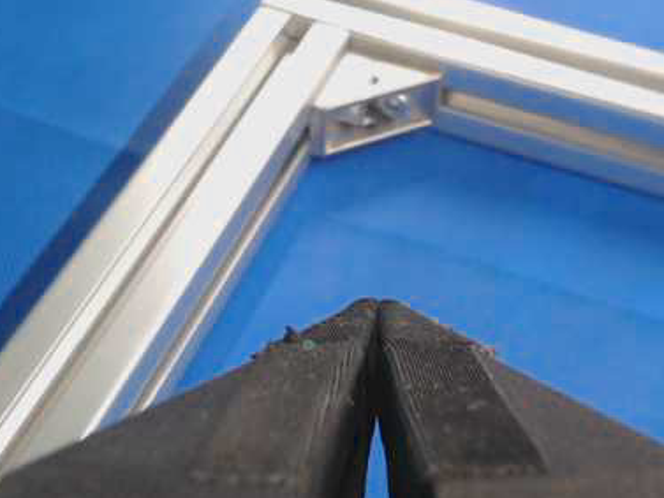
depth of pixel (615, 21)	0.383 meters
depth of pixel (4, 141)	0.328 meters
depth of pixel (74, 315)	0.246 meters
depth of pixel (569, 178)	0.331 meters
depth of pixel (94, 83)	0.348 meters
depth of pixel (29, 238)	0.304 meters
